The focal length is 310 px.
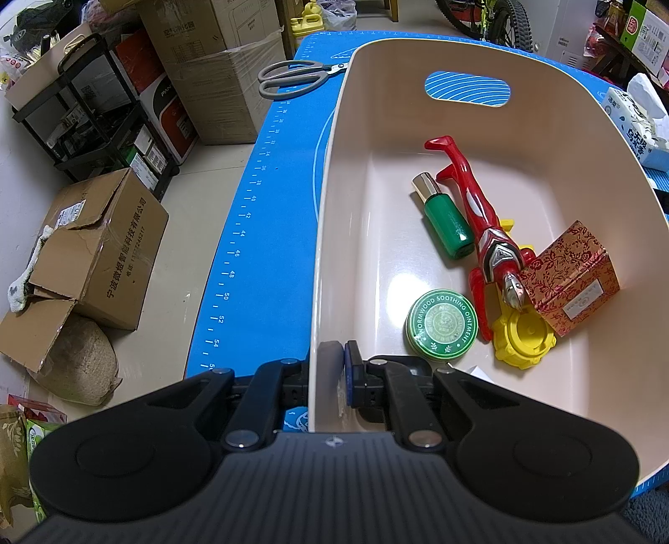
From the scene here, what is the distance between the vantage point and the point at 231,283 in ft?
0.811

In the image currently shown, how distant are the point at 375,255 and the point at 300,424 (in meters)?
0.139

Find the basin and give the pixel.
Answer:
(322,251)

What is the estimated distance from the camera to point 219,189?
2.993ft

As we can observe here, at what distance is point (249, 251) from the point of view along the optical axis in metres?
0.258

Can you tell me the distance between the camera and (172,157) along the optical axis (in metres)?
0.941

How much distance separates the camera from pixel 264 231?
26.6 cm

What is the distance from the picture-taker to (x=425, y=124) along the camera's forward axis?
0.854ft

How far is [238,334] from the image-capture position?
228 mm

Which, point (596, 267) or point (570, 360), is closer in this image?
point (596, 267)

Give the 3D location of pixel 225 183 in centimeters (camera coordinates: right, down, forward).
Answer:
(-35.0, -28.8, 92.1)

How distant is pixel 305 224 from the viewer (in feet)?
0.864

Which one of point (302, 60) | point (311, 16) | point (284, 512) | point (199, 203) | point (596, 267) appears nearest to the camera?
point (284, 512)

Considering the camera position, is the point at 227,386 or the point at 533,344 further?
the point at 533,344

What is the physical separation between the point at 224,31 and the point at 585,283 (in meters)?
0.911

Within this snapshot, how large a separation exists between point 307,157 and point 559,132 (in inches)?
9.87

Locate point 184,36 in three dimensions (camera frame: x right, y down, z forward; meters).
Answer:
(-0.418, -0.654, 0.596)

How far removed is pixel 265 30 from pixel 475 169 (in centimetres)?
94.7
